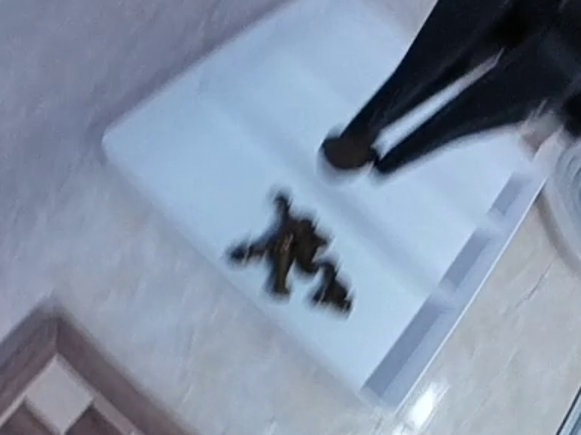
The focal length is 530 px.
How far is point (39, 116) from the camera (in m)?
0.34
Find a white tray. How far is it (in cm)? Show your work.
Location: (228, 136)
Edges: (212, 54), (469, 300)
Apparent span = √((469 − 212)² + (300 − 54)²) = 356 px
Physical span ≈ 26.8 cm
Depth = focal length × physical span / apparent span = 530 × 26.8 / 356 = 39.9 cm
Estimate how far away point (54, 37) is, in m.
0.36
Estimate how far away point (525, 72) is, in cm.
15.1
